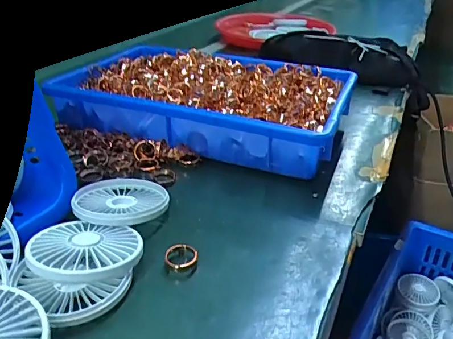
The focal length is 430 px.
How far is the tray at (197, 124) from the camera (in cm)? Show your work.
Edges: (41, 86), (340, 124)
Real size ~ 39.1 cm
Size in pixels = sqrt((340 - 41)**2 + (124 - 86)**2) = 301 px
Depth = focal length * real size / size in pixels = 430 * 39.1 / 301 = 55.9 cm
